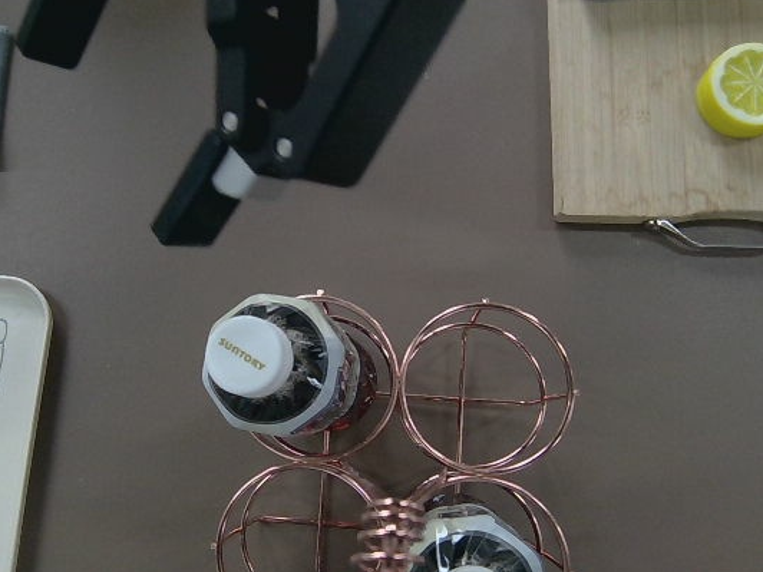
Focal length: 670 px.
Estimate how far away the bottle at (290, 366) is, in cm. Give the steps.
Real size ~ 6.0 cm
Endpoints: (279, 436), (301, 300)
Apparent size = sqrt((301 - 279)**2 + (436 - 300)**2) = 138 px
Distance = focal length * real size / apparent size = 670 * 6.0 / 138 = 29.1 cm
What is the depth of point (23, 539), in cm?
45.3
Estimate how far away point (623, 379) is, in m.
0.450
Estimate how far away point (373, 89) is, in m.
0.185
